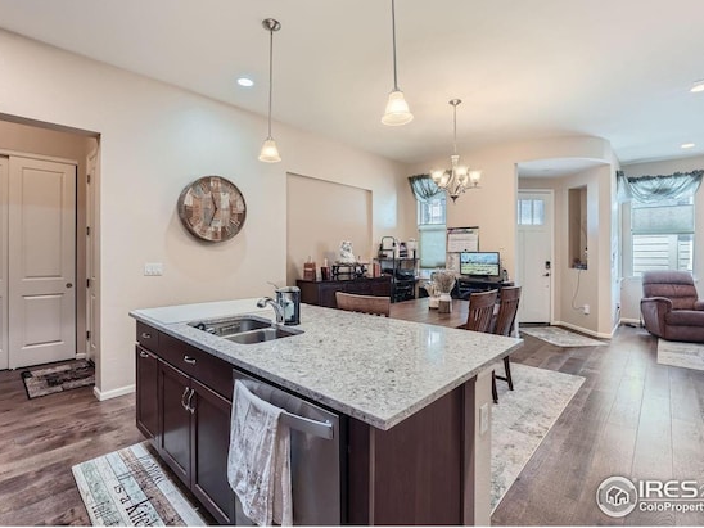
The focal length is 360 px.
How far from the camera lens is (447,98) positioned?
382cm

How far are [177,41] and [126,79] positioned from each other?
0.78 meters

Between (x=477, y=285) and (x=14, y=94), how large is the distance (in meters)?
5.43

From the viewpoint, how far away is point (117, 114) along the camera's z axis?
3.10 meters

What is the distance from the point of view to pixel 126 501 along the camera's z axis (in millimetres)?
1786

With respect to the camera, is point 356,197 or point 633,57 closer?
point 633,57

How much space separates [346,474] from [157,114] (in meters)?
3.58

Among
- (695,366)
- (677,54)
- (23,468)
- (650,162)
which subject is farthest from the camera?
(650,162)

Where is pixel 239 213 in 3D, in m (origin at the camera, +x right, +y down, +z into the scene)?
(-1.25, -0.55, 3.92)

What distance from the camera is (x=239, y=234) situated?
4.00m

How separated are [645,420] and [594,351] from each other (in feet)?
7.09

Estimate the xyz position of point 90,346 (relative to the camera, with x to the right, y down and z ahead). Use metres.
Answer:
(-2.84, 0.90, 3.78)

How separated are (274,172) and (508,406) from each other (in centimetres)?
350

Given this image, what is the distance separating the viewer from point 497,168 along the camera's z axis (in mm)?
5462

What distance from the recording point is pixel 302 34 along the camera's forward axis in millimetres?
2664

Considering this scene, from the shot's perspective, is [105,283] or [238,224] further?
[238,224]

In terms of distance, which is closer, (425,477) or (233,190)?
(425,477)

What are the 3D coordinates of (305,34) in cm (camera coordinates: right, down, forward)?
(-35, -171, 266)

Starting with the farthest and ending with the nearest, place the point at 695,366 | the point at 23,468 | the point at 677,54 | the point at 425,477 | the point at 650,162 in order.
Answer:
the point at 650,162, the point at 695,366, the point at 677,54, the point at 23,468, the point at 425,477

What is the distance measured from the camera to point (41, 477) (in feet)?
6.45

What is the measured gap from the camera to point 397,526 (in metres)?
1.11

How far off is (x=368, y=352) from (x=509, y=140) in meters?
4.91

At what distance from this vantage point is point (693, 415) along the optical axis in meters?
2.86
